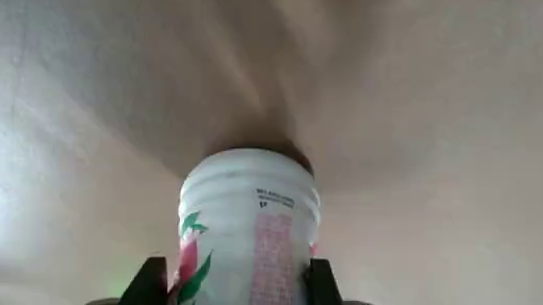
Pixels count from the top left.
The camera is 10.5 centimetres above the work surface.
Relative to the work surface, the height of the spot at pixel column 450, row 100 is 0.0 centimetres.
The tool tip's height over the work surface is 5.2 centimetres.
